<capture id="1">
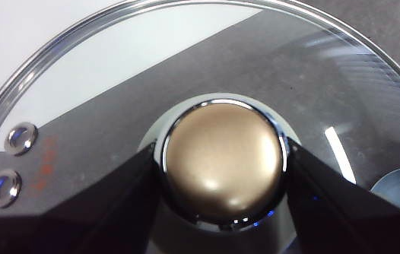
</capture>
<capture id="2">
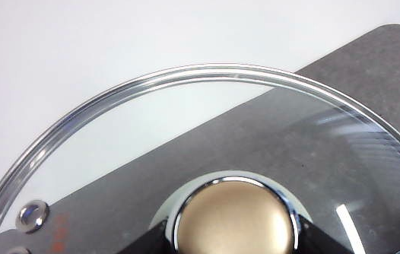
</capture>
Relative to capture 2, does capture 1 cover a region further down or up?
down

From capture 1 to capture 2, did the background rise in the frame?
no

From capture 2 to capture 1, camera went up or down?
down

